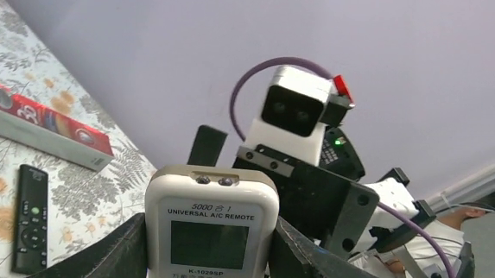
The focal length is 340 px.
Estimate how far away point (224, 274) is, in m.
0.139
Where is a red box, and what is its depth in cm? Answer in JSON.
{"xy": [41, 125], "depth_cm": 47.7}
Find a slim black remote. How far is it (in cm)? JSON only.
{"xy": [31, 217], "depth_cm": 40.8}
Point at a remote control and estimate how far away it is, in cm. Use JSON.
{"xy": [208, 273], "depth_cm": 13.9}
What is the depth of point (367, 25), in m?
0.627
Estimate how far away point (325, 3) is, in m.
0.624
